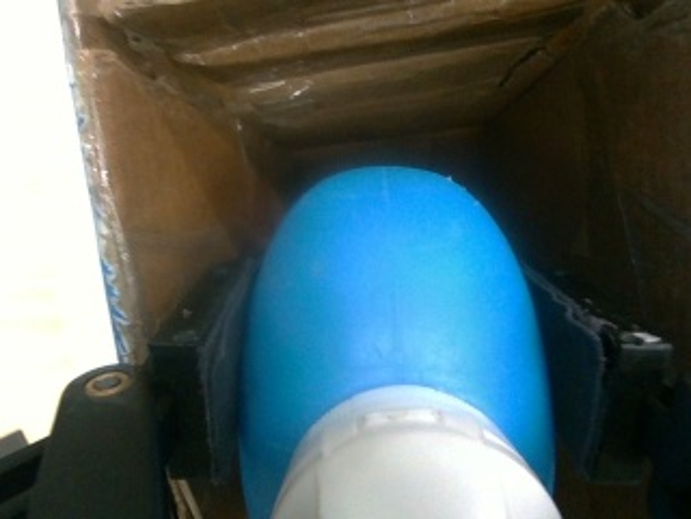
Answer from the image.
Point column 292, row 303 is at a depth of 8 centimeters.
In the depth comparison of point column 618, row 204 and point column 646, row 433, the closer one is point column 646, row 433.
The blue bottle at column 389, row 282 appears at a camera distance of 8 centimeters.
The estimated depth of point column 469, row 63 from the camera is 13 centimeters.
